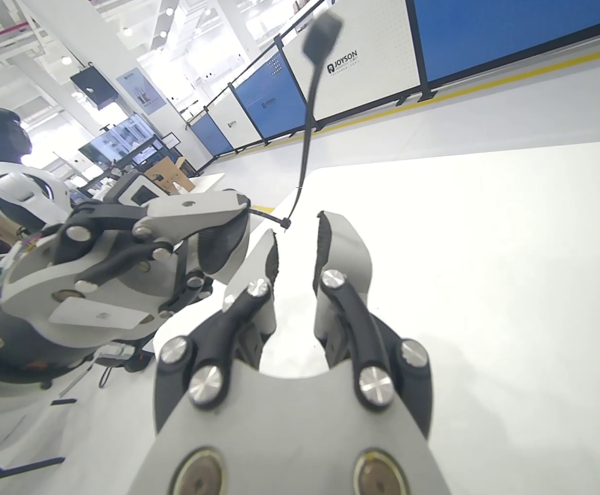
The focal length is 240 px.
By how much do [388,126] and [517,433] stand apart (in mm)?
2269

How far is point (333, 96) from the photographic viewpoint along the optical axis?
8.070 ft

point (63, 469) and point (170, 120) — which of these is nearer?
point (63, 469)

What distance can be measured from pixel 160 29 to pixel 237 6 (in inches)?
65.26

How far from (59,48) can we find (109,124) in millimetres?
1423

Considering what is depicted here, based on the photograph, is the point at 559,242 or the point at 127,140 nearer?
the point at 559,242

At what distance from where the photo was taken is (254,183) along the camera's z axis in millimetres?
2762

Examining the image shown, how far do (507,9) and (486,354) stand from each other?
242.9 cm

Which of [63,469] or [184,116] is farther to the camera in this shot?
[184,116]

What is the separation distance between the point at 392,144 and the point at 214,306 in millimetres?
1879

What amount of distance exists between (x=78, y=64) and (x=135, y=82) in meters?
0.87

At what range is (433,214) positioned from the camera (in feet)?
1.03

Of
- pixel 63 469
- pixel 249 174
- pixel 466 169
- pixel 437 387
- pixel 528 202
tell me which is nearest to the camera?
pixel 437 387

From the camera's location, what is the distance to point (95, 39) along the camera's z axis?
358.5 centimetres

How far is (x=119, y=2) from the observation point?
12.407 ft

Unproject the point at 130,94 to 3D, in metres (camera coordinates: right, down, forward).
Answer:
(-3.225, -2.954, 3.988)

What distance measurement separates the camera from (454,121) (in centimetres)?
153.1

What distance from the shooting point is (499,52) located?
1.56 metres

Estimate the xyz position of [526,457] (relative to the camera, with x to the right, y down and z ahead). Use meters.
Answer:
(0.152, 0.139, 0.153)

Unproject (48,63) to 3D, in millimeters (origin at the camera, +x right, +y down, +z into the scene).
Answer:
(-4616, -3375, 3742)

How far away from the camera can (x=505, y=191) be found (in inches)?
11.02

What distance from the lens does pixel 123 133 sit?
4064mm

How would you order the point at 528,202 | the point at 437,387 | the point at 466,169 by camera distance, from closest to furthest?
the point at 437,387, the point at 528,202, the point at 466,169
